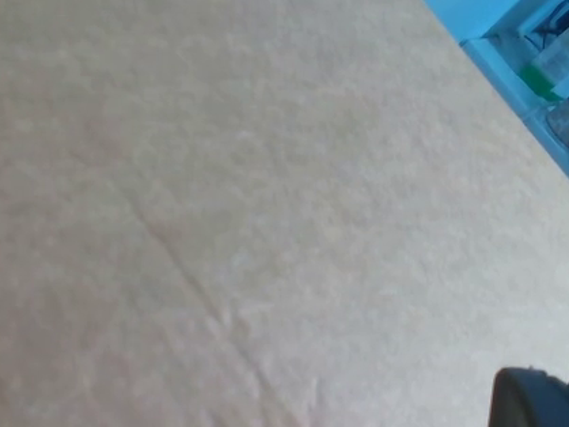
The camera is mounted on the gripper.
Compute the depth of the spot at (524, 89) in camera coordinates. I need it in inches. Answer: 39.0 in.
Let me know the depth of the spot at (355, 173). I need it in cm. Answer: 16.7 cm.
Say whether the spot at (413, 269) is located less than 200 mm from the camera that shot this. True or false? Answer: True.
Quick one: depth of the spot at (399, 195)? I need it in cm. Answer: 17.4 cm.
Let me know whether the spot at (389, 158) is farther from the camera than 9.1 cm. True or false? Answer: True.
